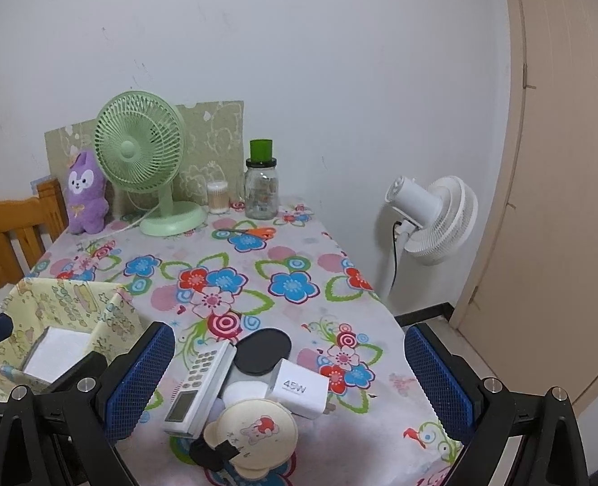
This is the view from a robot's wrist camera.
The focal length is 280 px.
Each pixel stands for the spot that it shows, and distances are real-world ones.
<question>The spot at (x=211, y=293) from the spot at (x=424, y=223), distance?</question>
<answer>615mm</answer>
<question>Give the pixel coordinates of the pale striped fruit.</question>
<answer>not in frame</answer>
<question>What's the spatial distance between the spot at (x=476, y=133) and the spot at (x=354, y=380)?</question>
<answer>1026mm</answer>
<question>Give the pixel coordinates of a remote.</question>
<answer>(x=200, y=382)</answer>
